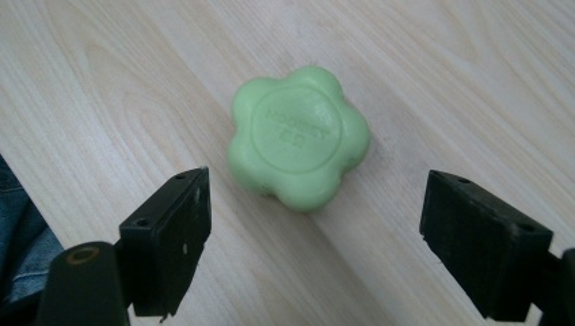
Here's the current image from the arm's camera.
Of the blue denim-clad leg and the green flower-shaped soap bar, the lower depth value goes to the green flower-shaped soap bar.
